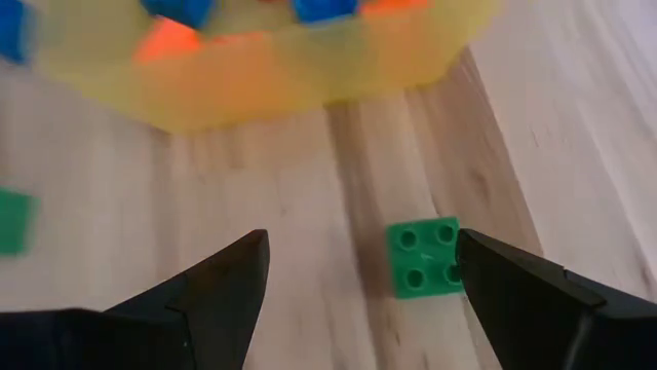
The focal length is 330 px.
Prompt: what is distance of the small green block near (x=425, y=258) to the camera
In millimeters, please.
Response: approximately 144 mm

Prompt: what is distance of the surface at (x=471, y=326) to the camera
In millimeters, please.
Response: approximately 151 mm

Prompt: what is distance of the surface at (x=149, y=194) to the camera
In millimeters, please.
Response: approximately 179 mm

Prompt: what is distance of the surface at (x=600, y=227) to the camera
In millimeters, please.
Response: approximately 160 mm

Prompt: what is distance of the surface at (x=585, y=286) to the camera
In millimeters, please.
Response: approximately 67 mm

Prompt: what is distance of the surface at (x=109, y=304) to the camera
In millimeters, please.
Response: approximately 164 mm

